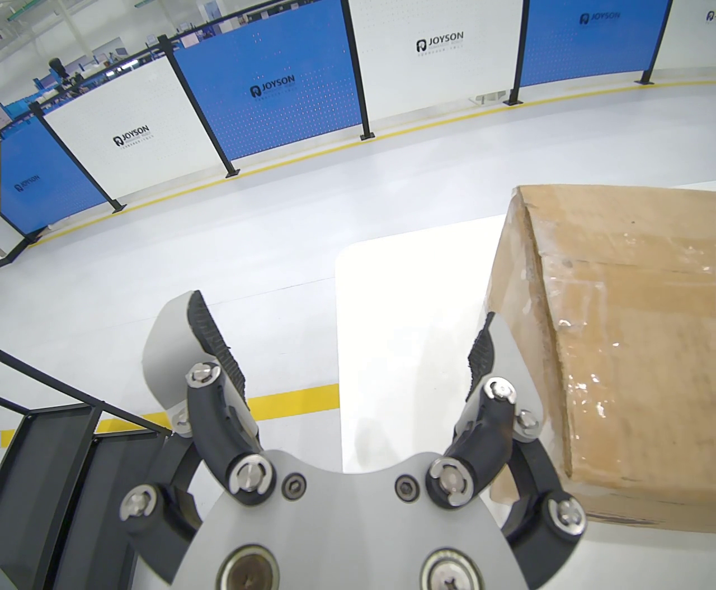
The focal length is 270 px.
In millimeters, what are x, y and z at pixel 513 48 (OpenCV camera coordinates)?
(1383, -2131, 2064)

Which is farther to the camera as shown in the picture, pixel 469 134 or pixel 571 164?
pixel 469 134

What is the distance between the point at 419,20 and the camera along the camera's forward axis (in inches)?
75.77

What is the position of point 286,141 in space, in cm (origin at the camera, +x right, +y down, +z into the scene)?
(-60.0, -155.5, 254.2)

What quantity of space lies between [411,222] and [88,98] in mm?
2951

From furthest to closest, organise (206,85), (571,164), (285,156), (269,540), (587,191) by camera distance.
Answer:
(285,156) → (206,85) → (571,164) → (587,191) → (269,540)

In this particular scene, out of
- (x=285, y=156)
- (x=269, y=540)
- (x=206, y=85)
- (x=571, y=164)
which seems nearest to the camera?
(x=269, y=540)

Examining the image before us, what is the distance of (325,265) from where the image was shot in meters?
1.56

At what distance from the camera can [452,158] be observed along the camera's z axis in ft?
6.57

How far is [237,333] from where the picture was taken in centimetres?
137.1

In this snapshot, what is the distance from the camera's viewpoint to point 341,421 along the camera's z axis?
0.29m

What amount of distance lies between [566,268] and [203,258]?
2069 millimetres

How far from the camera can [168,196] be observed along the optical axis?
8.967ft

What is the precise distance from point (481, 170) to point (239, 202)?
1922 millimetres

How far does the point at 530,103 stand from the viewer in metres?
2.33

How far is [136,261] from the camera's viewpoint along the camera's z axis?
200.6 cm

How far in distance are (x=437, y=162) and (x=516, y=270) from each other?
7.052ft

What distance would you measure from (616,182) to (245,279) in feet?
7.46

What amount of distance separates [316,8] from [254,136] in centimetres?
110.0

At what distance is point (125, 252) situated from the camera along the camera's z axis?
7.043ft

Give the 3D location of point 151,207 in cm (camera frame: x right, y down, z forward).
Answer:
(-200.1, -95.9, 263.3)

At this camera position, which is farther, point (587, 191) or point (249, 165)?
point (249, 165)

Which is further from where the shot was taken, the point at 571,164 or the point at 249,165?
the point at 249,165
